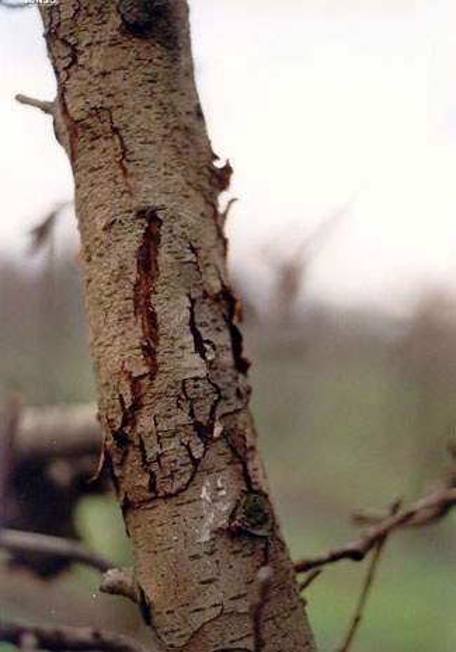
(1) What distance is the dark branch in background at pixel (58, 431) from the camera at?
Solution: about 73.0 cm
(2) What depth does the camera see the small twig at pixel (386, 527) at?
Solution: about 46.7 cm
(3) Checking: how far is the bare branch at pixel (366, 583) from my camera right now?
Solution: about 46.7 cm
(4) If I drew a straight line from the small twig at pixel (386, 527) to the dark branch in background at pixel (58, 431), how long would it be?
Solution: about 31.1 cm
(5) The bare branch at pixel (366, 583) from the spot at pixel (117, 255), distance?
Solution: about 16.4 cm
